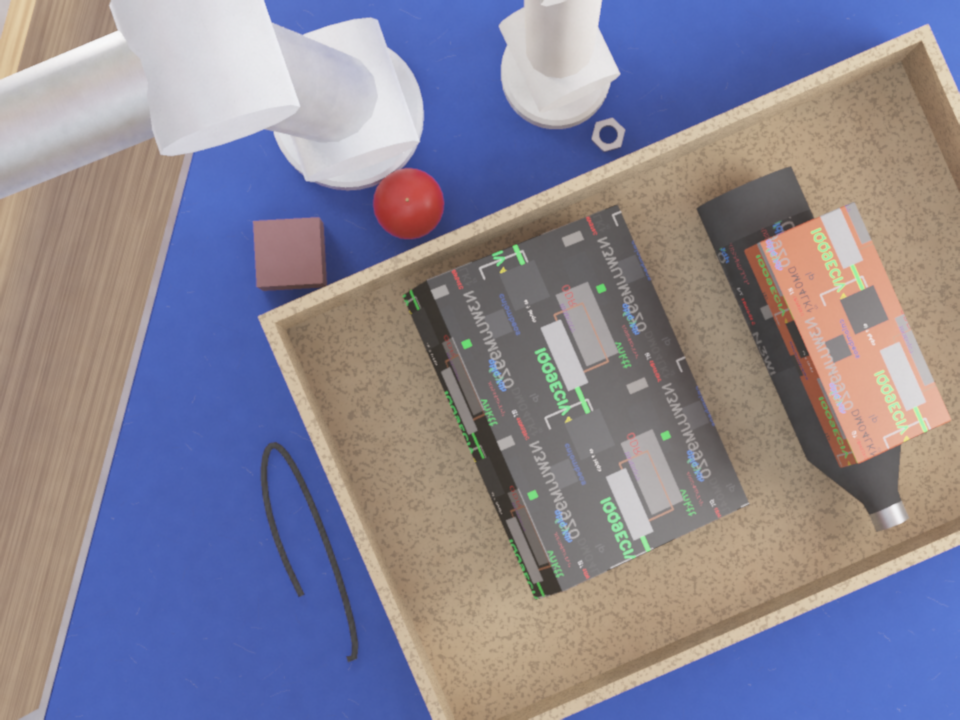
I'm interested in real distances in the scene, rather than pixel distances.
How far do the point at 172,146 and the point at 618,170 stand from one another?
1.687 ft

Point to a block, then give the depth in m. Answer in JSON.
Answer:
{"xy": [290, 254], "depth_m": 2.254}

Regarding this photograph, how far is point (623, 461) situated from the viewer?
86.91 inches

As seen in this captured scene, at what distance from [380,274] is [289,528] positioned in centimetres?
25.7

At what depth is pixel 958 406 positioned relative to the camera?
2.297 metres

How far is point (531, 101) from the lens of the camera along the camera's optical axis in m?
2.277

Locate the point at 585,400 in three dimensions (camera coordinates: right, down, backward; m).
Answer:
(0.087, 0.033, -2.206)

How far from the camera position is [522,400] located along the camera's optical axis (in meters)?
2.184

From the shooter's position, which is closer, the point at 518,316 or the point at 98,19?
the point at 518,316

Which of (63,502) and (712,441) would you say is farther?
(63,502)

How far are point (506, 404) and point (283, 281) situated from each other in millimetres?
226

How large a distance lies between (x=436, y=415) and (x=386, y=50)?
320 millimetres

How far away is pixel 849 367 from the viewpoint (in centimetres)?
217.0

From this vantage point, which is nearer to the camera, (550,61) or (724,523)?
(550,61)

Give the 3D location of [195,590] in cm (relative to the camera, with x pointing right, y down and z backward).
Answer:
(-24.5, 19.9, -230.0)

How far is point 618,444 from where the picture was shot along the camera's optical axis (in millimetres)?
2209

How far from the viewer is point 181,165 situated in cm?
325.9

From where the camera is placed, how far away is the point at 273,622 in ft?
7.542
